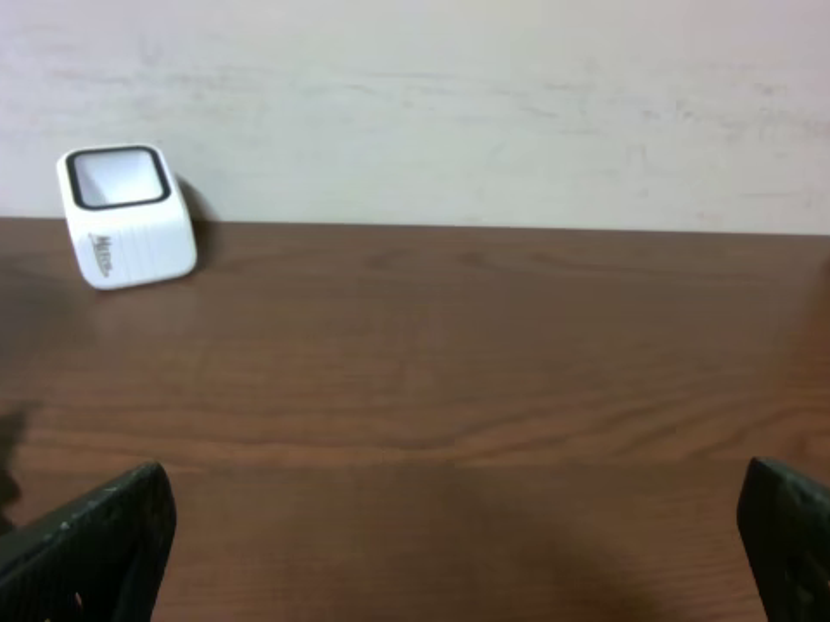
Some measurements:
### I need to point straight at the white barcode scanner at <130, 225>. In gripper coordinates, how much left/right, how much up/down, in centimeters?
Left by 25 cm, down by 5 cm.

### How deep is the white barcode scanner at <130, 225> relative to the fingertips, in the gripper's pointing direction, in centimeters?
~35 cm.

